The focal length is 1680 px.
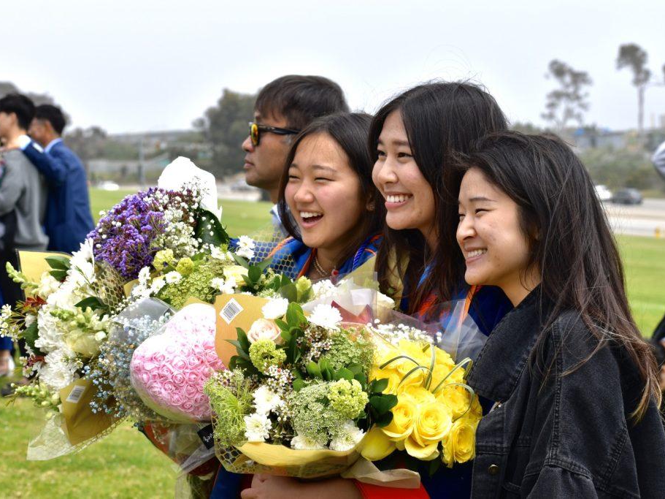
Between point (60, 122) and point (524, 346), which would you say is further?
point (60, 122)

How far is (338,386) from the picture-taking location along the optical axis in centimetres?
364

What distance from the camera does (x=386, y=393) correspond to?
12.7 feet

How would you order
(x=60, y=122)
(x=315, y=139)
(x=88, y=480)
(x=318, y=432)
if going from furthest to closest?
(x=60, y=122) > (x=88, y=480) > (x=315, y=139) > (x=318, y=432)

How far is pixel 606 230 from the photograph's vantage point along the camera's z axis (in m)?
4.08

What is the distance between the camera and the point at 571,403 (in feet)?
11.4

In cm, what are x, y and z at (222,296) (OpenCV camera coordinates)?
(-29, 12, 438)

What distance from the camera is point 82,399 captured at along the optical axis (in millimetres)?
4683

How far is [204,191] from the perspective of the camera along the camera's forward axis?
5451mm

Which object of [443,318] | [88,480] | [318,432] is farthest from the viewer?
[88,480]

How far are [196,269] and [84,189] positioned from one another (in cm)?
933

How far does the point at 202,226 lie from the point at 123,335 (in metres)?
0.95

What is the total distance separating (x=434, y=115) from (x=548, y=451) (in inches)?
64.7

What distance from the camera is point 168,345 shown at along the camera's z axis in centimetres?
421

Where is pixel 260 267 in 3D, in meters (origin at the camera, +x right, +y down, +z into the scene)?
(-0.21, 0.05, 4.97)

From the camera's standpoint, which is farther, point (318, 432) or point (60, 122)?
point (60, 122)

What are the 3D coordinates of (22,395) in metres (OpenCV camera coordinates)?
(-0.87, 0.41, 4.72)

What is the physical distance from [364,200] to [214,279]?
940 millimetres

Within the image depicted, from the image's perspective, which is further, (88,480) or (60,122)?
(60,122)

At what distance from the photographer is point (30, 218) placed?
13.5 metres

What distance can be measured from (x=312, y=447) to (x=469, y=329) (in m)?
0.73

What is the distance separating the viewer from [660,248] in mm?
46455

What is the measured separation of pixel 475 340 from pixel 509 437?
0.59m
